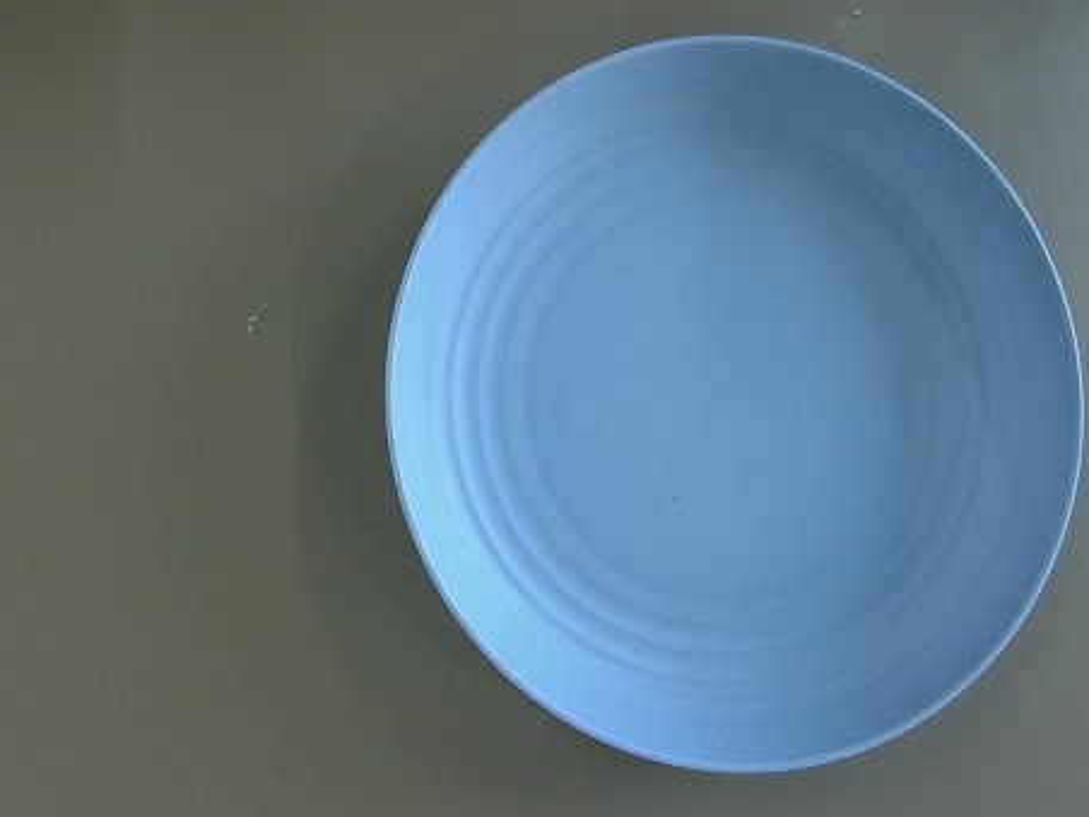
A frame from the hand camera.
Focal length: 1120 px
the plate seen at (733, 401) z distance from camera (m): 0.369
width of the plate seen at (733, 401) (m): 0.226
